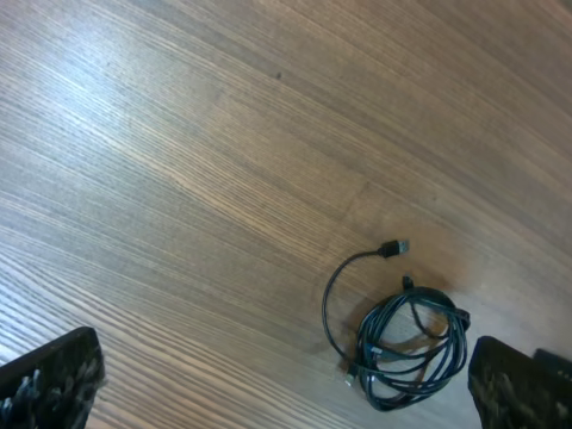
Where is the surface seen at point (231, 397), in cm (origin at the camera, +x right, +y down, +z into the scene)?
(-5.4, 18.2, 38.2)

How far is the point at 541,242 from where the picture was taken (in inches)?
17.09

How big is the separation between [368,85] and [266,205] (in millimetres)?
159

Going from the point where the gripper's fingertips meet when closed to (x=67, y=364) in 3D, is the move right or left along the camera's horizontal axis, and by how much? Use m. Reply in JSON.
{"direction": "left", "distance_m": 0.047}

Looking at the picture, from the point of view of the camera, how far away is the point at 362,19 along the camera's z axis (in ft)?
1.256

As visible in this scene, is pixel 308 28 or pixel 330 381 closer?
pixel 308 28

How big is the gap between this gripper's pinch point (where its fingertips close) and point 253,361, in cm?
31.1

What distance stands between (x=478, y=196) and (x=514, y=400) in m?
0.381

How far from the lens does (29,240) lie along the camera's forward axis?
0.342 metres

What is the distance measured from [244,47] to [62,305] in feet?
0.955

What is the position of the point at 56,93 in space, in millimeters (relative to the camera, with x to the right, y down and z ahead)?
(-201, -106, 339)

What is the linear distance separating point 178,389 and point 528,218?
41.6 cm

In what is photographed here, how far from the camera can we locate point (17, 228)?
340 millimetres

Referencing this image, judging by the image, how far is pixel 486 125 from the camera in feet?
1.356

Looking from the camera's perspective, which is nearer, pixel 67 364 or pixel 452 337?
pixel 67 364

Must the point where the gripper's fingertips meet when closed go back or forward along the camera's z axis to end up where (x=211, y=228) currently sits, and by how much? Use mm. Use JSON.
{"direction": "forward", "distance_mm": 274}

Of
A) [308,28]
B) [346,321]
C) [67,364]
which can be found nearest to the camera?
[67,364]

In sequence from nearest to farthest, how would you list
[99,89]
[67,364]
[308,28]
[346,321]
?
[67,364] → [99,89] → [308,28] → [346,321]

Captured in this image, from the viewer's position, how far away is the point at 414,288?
0.406 meters

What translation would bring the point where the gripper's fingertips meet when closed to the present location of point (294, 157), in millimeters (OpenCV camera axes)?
(8, -89, 284)

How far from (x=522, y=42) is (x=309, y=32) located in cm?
24.0

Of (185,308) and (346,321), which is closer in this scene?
(185,308)

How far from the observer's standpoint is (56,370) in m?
0.078

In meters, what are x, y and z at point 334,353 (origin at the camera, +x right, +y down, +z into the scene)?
(0.050, 0.144, 0.398)

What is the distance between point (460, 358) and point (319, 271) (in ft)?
0.591

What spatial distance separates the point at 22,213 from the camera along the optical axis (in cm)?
33.9

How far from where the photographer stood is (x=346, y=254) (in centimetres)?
39.4
